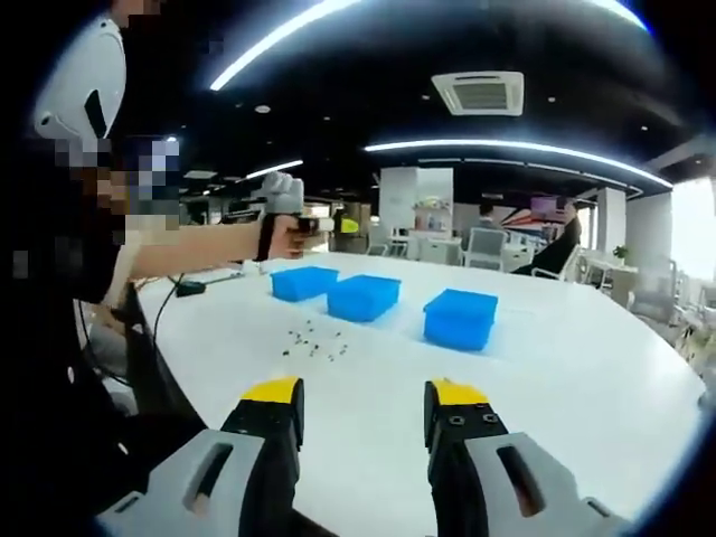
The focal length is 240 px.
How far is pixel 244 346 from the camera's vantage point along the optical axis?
1.073 ft

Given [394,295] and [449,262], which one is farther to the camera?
[449,262]

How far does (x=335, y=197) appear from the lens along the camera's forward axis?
15.324 ft

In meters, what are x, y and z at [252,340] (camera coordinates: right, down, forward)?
(-0.184, 0.116, 0.348)

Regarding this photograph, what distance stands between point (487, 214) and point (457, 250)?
86.8 centimetres

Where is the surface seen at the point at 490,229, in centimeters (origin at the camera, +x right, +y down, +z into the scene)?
(144.9, -46.5, 239.8)

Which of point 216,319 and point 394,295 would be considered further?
point 394,295

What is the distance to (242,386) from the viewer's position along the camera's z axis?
0.233 metres

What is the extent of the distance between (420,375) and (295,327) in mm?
241

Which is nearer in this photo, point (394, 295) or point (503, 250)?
point (394, 295)

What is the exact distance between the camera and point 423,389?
253 millimetres

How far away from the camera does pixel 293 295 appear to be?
21.82 inches

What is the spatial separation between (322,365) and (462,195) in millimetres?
4967

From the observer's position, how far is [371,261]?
47.38 inches

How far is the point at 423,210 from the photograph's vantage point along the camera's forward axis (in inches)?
161.21

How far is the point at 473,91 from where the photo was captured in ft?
5.614

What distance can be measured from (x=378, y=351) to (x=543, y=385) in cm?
25.4
